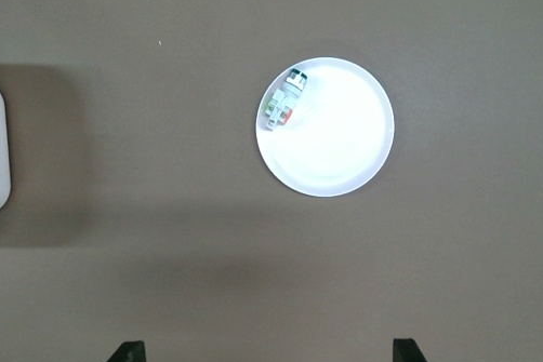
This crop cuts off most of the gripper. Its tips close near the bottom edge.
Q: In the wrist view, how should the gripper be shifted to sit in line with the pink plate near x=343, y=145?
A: 7.9 cm to the right and 8.0 cm up.
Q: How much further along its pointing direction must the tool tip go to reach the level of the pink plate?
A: The pink plate is 42.6 cm ahead.
